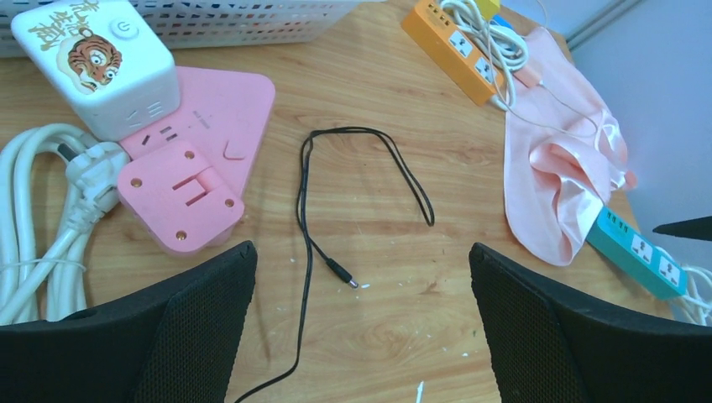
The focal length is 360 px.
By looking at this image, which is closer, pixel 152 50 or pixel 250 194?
pixel 152 50

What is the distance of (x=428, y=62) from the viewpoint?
0.488 meters

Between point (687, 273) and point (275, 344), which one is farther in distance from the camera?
point (687, 273)

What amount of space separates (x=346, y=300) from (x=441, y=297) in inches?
4.20

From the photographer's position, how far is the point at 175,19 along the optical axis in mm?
251

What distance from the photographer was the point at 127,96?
0.641ft

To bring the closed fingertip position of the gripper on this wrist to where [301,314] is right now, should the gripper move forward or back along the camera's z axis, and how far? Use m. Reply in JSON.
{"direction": "forward", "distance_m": 0.135}

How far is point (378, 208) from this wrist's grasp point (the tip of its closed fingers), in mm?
212

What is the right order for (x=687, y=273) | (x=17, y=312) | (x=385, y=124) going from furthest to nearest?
1. (x=687, y=273)
2. (x=385, y=124)
3. (x=17, y=312)

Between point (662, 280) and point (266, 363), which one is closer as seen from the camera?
point (266, 363)

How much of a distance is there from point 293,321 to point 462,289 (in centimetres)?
18.6

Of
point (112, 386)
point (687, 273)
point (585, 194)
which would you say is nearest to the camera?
point (112, 386)

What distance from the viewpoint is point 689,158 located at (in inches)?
24.67

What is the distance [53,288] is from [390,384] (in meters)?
0.244

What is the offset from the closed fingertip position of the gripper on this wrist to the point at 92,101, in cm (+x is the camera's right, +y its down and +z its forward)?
(-13.7, -7.2, 3.4)

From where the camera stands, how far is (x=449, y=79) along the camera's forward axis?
0.499 metres

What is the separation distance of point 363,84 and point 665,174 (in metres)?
0.612

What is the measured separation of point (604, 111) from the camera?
62.8cm

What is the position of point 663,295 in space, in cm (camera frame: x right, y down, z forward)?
(43.6, 13.0, 51.8)

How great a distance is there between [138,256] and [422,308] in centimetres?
24.1

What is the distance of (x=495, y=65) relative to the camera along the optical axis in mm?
568

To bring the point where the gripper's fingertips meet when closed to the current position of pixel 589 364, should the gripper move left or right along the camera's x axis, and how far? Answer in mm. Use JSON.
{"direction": "right", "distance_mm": 44}

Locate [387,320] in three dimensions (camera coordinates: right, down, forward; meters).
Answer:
(0.022, 0.102, 0.322)

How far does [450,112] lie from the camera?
474mm

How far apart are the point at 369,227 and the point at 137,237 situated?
0.190 meters

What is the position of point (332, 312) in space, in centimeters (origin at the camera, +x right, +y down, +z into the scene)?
(-2.4, 8.9, 29.9)

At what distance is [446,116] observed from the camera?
0.467 meters
